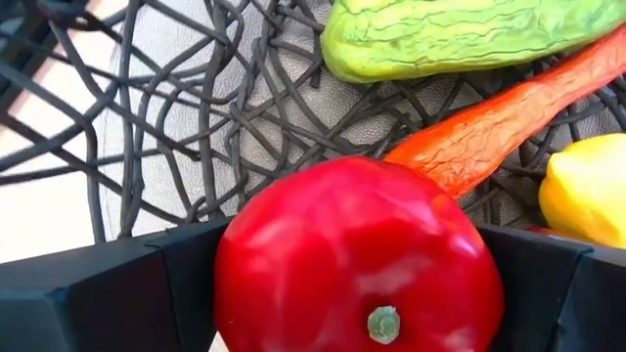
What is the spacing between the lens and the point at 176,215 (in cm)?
16.2

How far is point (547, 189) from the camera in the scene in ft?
0.432

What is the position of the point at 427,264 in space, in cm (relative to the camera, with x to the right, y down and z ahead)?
(2.4, 1.9, 6.9)

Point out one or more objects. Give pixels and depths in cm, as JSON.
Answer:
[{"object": "cucumber", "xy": [440, 34], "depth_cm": 12.1}, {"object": "carrot", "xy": [499, 121], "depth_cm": 12.4}, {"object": "red apple", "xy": [357, 258], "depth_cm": 6.8}, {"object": "lemon", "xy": [587, 191], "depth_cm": 12.3}]

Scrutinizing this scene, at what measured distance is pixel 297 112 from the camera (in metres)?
0.164

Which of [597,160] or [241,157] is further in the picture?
[241,157]

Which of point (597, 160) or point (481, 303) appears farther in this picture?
point (597, 160)

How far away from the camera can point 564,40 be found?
4.72 inches

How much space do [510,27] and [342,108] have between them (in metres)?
0.077

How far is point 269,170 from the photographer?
163 mm

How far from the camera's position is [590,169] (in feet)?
0.405

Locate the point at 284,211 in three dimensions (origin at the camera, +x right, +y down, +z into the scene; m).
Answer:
(-0.007, 0.008, 0.073)

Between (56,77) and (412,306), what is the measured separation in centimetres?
20.8

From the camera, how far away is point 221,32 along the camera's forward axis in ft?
0.524

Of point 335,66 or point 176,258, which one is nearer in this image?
point 176,258

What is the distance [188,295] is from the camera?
7.1 centimetres

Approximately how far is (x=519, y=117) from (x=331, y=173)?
0.092 m

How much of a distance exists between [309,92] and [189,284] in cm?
11.8
